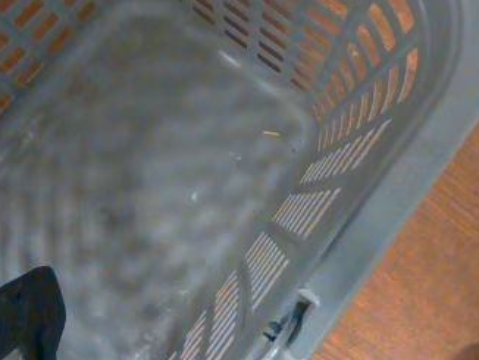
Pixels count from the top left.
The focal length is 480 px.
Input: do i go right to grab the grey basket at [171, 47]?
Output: no
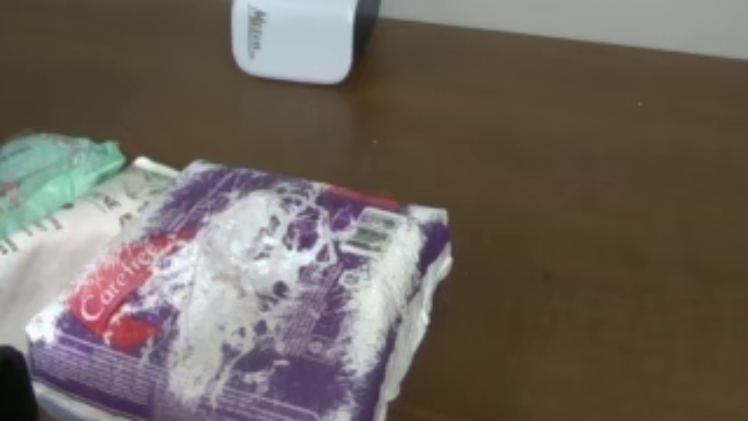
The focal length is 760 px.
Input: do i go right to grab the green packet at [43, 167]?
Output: no
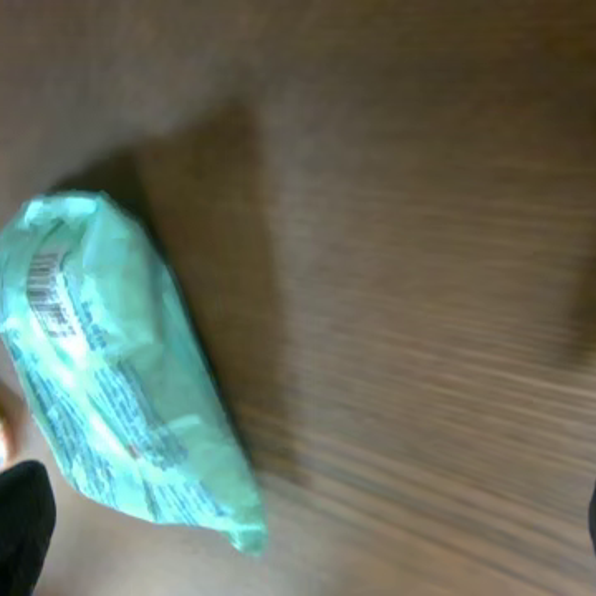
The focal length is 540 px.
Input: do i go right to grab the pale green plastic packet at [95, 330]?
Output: no
